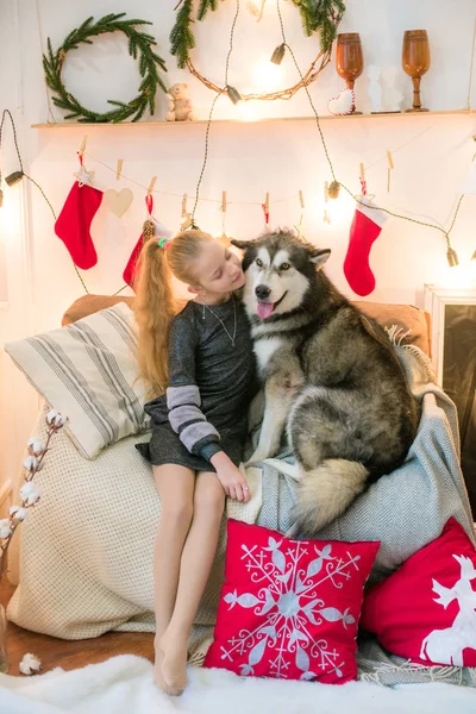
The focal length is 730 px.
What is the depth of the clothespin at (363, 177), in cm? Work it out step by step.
Endpoints: (360, 163), (364, 196)
Actual span ≈ 13.8 cm
Span in the image = √((364 − 360)² + (196 − 163)²) = 33 px
Depth = focal length × actual span ÷ span in the image = 730 × 13.8 ÷ 33 = 305.3 cm
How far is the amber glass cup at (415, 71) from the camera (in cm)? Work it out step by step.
Endpoints: (415, 29), (415, 112)
Actual span ≈ 31.3 cm
Span in the image = 112 − 29 = 83 px
Depth = focal length × actual span ÷ span in the image = 730 × 31.3 ÷ 83 = 275.3 cm
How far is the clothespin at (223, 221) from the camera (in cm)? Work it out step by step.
Endpoints: (223, 190), (227, 245)
Actual span ≈ 23.3 cm
Span in the image = √((227 − 223)² + (245 − 190)²) = 55 px
Depth = focal length × actual span ÷ span in the image = 730 × 23.3 ÷ 55 = 309.3 cm
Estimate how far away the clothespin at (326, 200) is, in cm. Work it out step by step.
Endpoints: (324, 181), (326, 223)
Actual span ≈ 17.4 cm
Span in the image = √((326 − 324)² + (223 − 181)²) = 42 px
Depth = focal length × actual span ÷ span in the image = 730 × 17.4 ÷ 42 = 302.4 cm
